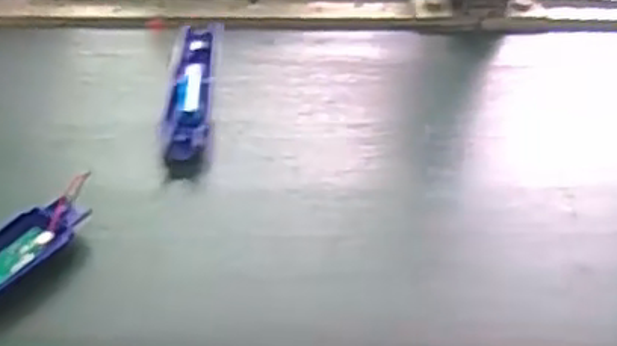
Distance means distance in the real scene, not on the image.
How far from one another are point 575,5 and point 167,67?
1.298ft

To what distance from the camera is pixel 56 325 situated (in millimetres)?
555

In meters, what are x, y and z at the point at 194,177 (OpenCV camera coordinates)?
(-0.083, 0.003, 0.662)

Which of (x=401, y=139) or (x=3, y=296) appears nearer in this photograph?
(x=3, y=296)

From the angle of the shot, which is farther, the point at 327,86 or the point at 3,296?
the point at 327,86

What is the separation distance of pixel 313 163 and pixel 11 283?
234 mm

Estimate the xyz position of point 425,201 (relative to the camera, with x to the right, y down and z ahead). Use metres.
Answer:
(0.082, 0.020, 0.651)

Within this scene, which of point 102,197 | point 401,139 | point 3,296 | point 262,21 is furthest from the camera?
point 262,21

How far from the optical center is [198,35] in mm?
763

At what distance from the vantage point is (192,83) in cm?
71.5

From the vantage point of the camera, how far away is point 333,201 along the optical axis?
646 millimetres

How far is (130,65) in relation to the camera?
2.394 ft

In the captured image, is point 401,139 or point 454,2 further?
point 454,2

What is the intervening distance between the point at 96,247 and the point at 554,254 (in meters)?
0.298

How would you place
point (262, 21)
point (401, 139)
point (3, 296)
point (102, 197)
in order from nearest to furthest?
1. point (3, 296)
2. point (102, 197)
3. point (401, 139)
4. point (262, 21)

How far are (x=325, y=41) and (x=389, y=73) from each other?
6.8 centimetres

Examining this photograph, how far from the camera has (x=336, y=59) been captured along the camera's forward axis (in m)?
0.776

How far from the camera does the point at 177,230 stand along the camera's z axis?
62.2 centimetres

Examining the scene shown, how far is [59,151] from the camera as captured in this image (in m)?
0.668

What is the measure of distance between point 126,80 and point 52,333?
0.237 metres

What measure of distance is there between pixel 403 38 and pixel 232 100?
0.181 m

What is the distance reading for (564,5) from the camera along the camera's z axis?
0.863m

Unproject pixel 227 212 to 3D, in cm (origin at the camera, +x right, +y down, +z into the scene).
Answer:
(-5.7, 2.7, 63.9)
